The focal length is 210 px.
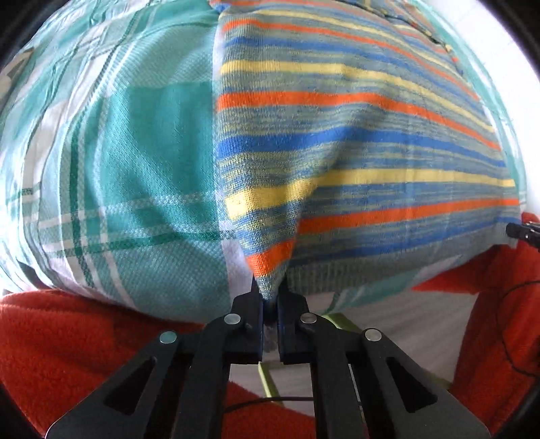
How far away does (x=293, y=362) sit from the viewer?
68mm

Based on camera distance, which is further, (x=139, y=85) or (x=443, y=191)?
(x=443, y=191)

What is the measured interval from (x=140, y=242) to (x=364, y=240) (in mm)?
134

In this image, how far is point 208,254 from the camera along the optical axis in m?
0.111

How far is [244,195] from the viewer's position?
98mm

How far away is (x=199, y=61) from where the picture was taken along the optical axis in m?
0.098

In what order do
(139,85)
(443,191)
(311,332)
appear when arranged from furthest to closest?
(443,191) → (139,85) → (311,332)

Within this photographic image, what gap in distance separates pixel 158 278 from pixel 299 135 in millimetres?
115

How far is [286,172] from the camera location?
4.16 inches

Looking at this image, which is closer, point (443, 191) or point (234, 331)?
point (234, 331)

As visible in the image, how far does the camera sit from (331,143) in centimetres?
10.4

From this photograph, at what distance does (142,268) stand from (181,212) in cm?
4.3

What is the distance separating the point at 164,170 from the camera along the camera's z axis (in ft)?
0.332

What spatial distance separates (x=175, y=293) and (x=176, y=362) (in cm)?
6.0

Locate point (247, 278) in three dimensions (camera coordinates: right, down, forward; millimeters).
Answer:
(-11, 32, 118)

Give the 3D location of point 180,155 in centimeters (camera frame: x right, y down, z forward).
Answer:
(-4.8, -3.7, 10.3)

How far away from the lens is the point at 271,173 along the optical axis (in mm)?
103
